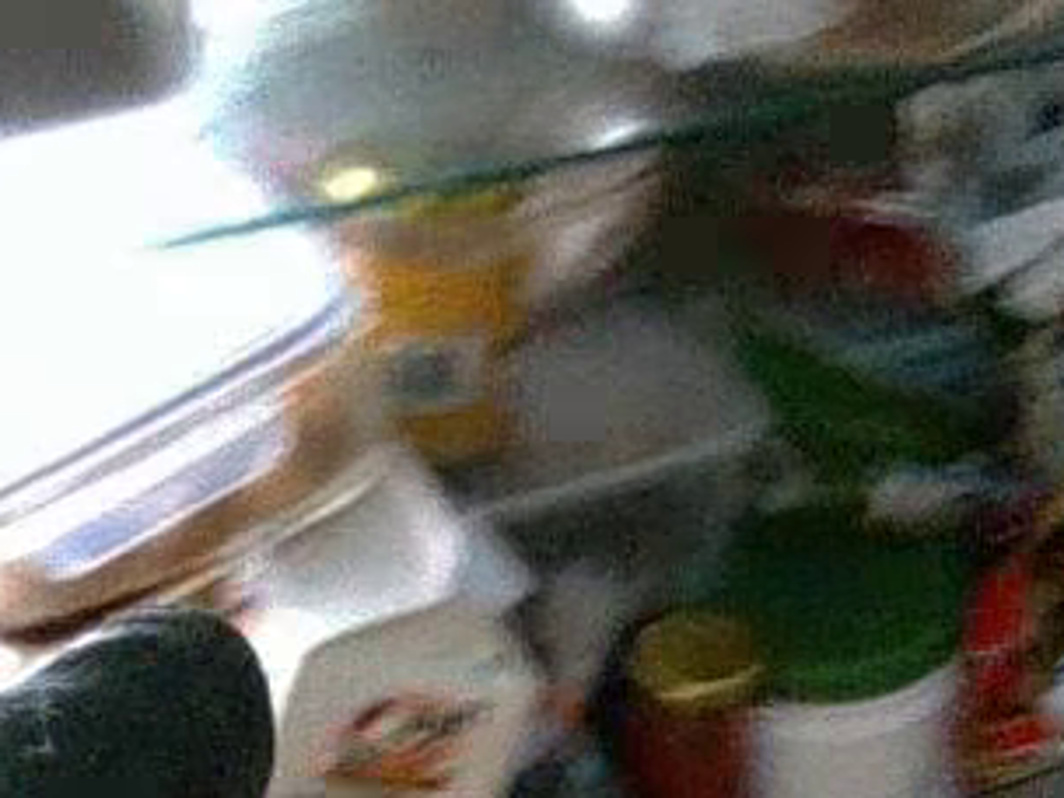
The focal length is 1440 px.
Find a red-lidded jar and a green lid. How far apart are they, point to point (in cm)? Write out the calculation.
Red-lidded jar: pixel (694, 670), depth ≈ 43.5 cm
Green lid: pixel (897, 617), depth ≈ 46.8 cm
Offset across the image ≈ 7.0 cm
Depth offset = 46.8 - 43.5 = 3.3 cm
Straight-line distance = sqrt(offset across the image^2 + depth offset^2) = sqrt(7.0^2 + 3.3^2) = 7.7 cm
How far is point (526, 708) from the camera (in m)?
0.389
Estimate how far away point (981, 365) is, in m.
0.495
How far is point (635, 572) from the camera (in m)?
0.445
